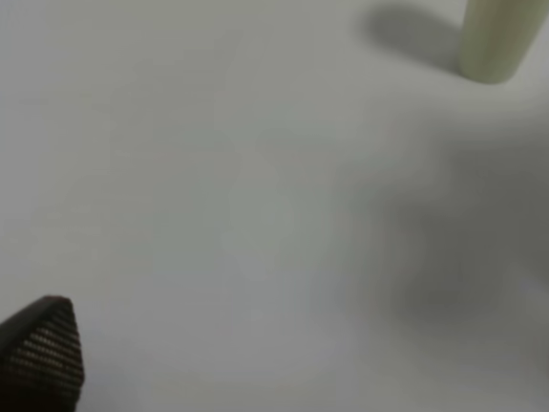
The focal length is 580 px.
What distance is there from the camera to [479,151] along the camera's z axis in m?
0.419

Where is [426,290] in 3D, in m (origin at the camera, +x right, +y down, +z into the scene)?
(0.091, 0.050, 0.352)

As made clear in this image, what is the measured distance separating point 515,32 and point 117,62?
1.015 ft

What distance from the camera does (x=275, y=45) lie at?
1.631 ft

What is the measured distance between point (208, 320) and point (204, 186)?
0.102 metres

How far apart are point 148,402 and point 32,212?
159mm

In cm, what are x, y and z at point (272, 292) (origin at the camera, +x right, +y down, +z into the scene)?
(-0.1, 5.2, 35.3)

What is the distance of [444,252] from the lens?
1.204 ft

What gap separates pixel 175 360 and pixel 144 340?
22 millimetres

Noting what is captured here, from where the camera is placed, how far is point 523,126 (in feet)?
1.421

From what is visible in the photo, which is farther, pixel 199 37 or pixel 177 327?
pixel 199 37

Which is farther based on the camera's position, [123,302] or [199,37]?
[199,37]

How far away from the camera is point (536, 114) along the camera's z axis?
440mm

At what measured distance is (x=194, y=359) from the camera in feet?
1.076

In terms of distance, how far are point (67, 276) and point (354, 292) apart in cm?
17.7

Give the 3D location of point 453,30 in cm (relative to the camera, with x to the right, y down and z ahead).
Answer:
(15.4, -15.0, 49.8)

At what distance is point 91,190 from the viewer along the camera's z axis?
40.3 cm

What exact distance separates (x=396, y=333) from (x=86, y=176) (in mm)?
235

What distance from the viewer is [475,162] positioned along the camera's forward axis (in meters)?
0.413

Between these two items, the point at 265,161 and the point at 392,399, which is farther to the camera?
the point at 265,161

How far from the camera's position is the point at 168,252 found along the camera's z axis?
37.1 cm
